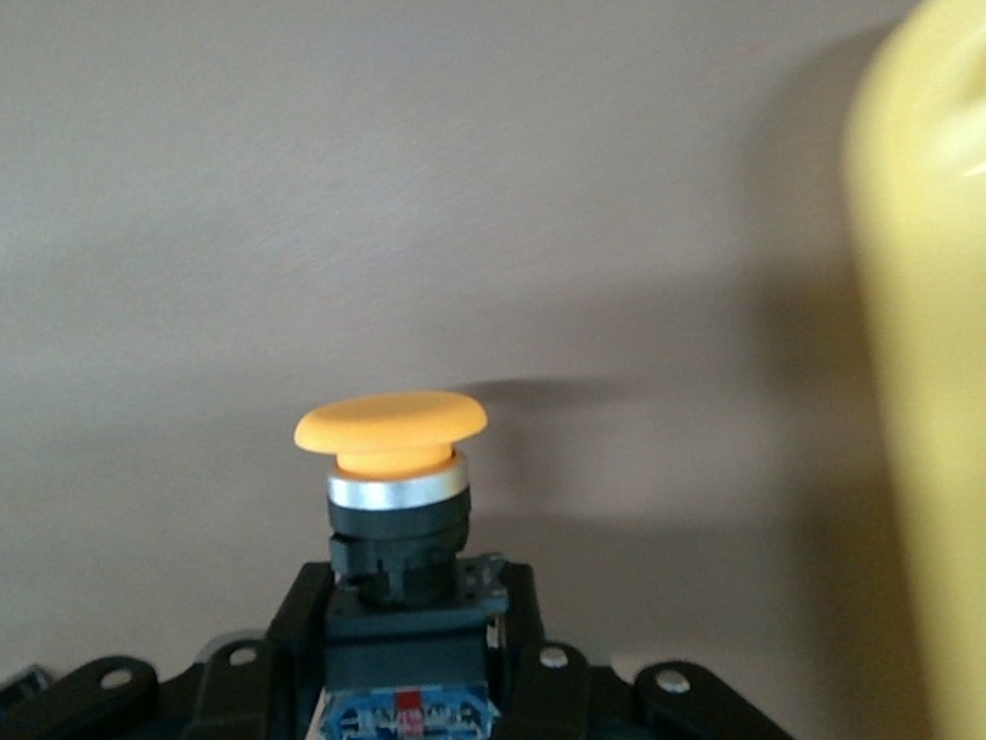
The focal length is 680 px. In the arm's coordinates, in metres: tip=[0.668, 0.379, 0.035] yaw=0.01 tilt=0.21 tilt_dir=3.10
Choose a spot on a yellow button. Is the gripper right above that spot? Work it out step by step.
Yellow button: pixel (394, 459)
Spot straight below the gripper: (419, 602)
Gap right in the image: about 0.002 m
Gap up in the image: about 0.043 m
Image right, in the arm's axes = (cos(yaw), sin(yaw)) = (cos(0.01), sin(0.01)) = (1.000, 0.010)
Image up, in the arm's axes = (-sin(yaw), cos(yaw)) = (-0.010, 1.000)
Move = gap right * image right + gap up * image up = 0.002 * (1.000, 0.010) + 0.043 * (-0.010, 1.000) = (0.002, 0.043) m
Goal = tip + move = (0.668, 0.379) + (0.002, 0.043) = (0.670, 0.422) m
Length of the move = sqrt(0.002^2 + 0.043^2) = 0.043 m
Lined up (within 0.02 m)? 0.043 >= 0.02, so no
